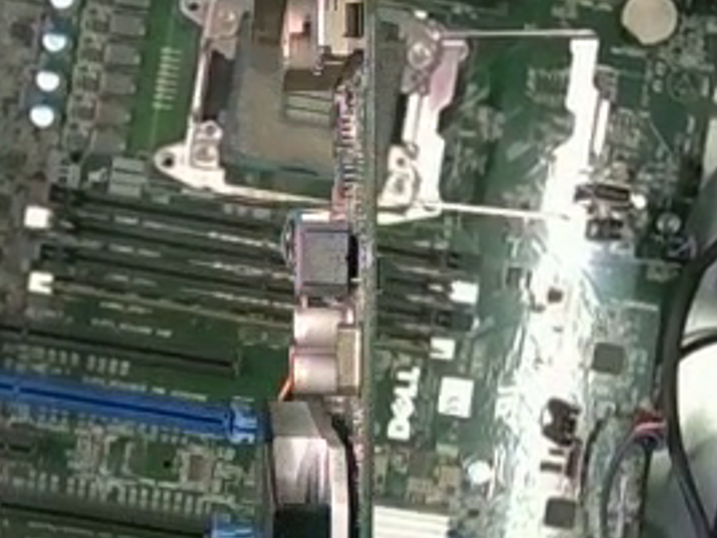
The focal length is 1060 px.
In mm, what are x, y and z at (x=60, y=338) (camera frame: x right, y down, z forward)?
(-105, 25, 363)

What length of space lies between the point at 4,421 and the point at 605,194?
22.8 cm

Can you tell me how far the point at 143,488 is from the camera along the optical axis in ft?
1.208

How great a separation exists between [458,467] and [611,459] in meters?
0.056

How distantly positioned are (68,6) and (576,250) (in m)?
0.199

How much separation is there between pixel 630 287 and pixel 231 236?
0.473 feet

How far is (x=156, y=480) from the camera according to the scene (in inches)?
14.52

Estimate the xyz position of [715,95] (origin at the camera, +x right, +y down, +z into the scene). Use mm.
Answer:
(130, -64, 400)

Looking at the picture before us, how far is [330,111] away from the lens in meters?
0.372

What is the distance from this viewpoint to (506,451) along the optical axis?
383mm

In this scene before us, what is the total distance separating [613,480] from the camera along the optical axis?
386 mm

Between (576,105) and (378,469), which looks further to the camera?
(378,469)

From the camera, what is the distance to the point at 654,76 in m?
0.388

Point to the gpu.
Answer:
(319, 536)

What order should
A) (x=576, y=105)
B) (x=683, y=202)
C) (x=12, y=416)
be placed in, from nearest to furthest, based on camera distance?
(x=576, y=105) → (x=12, y=416) → (x=683, y=202)

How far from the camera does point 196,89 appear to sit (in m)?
0.367

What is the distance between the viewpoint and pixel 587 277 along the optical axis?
15.18 inches

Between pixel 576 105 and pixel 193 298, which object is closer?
pixel 576 105
